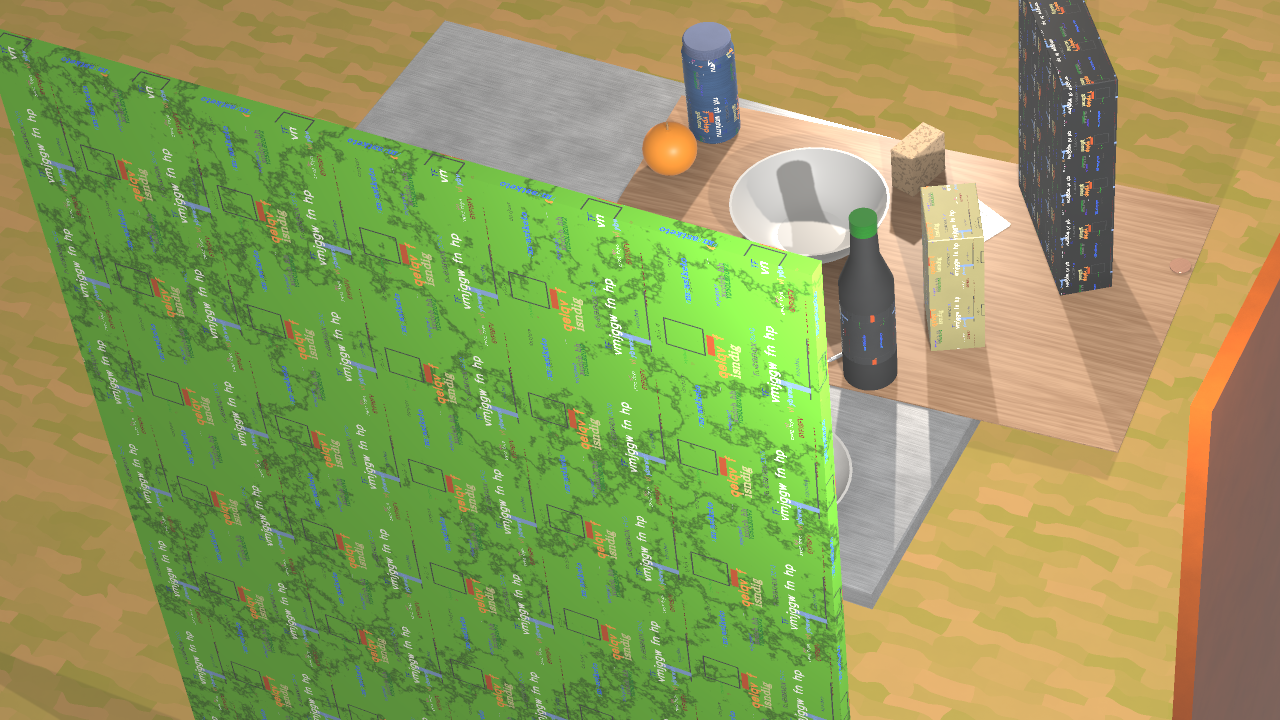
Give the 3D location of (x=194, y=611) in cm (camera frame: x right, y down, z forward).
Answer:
(-52.8, 29.8, 360.1)

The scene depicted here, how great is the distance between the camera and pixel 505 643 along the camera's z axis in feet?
10.909

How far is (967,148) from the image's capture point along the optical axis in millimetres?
4715

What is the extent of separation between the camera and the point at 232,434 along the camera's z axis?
3295mm

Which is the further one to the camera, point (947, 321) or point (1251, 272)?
point (1251, 272)

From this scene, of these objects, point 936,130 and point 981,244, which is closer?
point 981,244

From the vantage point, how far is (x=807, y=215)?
11.581ft

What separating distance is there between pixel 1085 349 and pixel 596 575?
616 mm

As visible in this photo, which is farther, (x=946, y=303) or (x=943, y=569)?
(x=943, y=569)

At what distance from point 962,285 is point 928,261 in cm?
5.4

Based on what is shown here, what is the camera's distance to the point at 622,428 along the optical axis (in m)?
2.956

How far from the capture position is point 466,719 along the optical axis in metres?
3.476

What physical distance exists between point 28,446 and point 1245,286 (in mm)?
1796

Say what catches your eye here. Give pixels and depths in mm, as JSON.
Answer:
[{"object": "jar", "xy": [710, 82], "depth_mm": 3563}]

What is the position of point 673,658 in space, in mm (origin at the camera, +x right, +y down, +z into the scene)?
(35, 313, 3190)

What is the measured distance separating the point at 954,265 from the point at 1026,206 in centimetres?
27.7

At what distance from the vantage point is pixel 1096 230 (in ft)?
10.967

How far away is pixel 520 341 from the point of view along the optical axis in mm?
2938
